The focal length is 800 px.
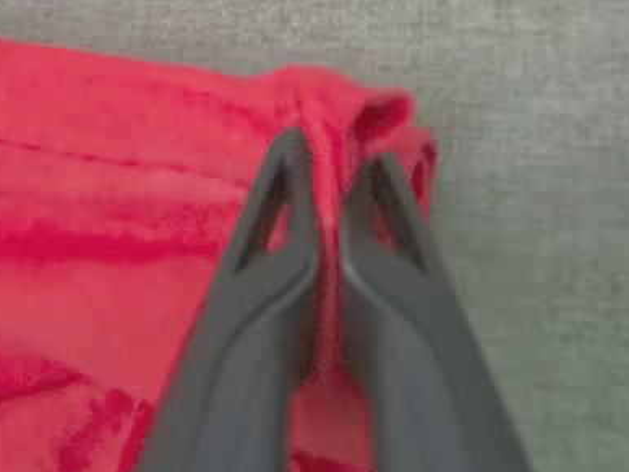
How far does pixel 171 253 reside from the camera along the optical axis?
0.443ft

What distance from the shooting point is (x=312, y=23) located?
136 mm

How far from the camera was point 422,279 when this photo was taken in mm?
82

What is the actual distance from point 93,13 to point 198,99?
0.106 ft

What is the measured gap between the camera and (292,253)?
0.085 meters

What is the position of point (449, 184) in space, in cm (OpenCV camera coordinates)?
(2.2, -0.9, 13.2)

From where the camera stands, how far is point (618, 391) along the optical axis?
12.8 cm

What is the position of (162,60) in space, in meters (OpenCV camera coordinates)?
(-0.028, -0.032, 0.142)

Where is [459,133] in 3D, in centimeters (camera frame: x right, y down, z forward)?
(2.4, -1.7, 13.1)

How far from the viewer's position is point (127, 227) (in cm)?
13.6

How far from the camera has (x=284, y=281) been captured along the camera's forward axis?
82 mm

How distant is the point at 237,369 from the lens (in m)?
0.073

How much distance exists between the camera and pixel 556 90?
12.8cm

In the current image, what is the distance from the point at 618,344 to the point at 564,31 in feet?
0.167
